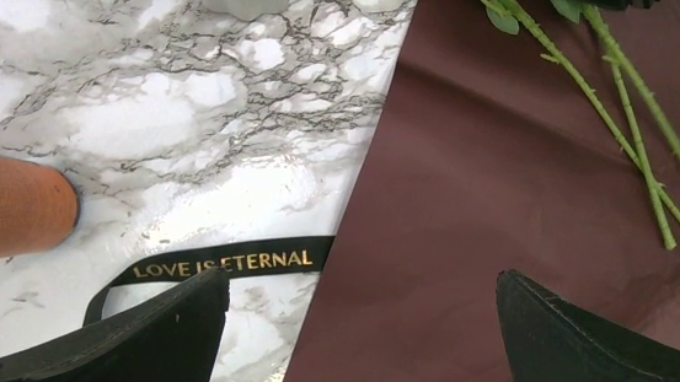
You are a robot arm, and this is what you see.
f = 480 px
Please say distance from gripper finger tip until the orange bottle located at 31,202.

0.199 m

